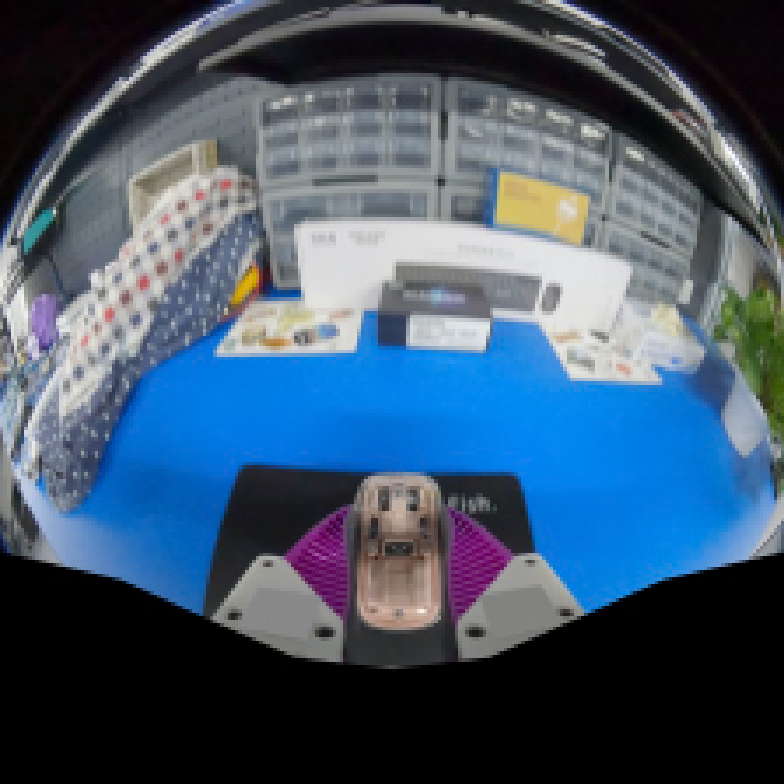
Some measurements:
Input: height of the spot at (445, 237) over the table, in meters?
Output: It's 0.124 meters up.
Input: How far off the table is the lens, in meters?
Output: The camera is at 0.238 meters.
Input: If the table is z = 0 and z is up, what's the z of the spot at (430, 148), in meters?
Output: It's 0.254 meters up.
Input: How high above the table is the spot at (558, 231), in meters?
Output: It's 0.160 meters up.
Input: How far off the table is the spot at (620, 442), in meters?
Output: It's 0.000 meters up.
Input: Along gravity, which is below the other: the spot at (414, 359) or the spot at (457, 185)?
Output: The spot at (414, 359) is lower.
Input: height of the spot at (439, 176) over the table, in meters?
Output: Its height is 0.209 meters.
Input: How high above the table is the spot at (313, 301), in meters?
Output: Its height is 0.019 meters.
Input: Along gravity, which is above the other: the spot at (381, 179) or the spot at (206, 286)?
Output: The spot at (381, 179) is higher.
